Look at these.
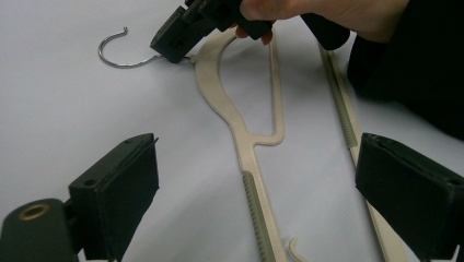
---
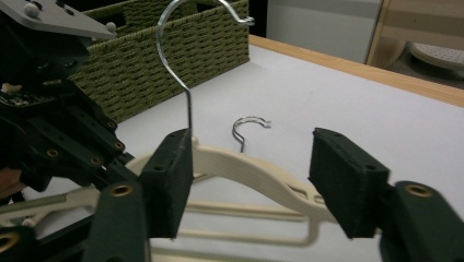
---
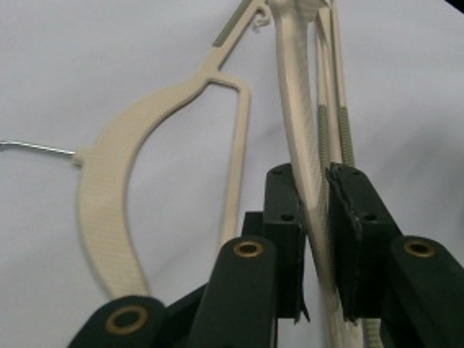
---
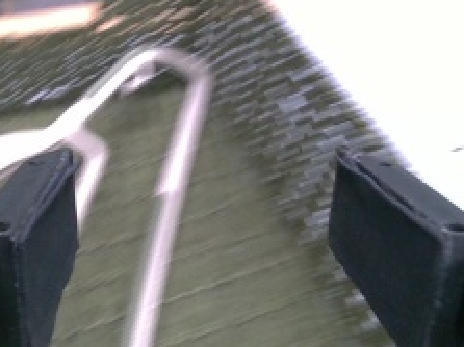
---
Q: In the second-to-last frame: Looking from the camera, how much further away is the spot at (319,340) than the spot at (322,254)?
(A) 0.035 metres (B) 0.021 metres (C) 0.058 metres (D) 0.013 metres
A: C
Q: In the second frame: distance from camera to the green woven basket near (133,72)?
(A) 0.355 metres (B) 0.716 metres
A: A
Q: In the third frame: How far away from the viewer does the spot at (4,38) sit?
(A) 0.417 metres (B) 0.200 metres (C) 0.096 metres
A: B
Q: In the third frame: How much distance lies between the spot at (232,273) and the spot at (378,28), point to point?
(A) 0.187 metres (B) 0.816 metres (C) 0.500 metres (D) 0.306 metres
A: D
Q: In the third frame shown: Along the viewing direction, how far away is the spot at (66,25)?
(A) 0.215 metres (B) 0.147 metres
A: A
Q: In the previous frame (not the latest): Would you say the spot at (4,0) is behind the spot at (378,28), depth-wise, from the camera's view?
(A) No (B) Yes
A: A
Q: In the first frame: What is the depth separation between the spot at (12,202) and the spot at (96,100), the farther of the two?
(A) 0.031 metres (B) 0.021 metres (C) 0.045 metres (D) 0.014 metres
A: C
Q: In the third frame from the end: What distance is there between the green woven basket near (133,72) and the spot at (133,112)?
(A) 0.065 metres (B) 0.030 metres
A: A
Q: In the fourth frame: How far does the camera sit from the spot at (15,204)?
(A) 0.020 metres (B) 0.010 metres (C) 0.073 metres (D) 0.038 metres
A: C
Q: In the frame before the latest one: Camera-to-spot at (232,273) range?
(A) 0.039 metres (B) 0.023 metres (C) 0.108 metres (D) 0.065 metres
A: D
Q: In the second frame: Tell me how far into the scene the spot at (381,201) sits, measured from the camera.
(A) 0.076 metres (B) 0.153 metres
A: A
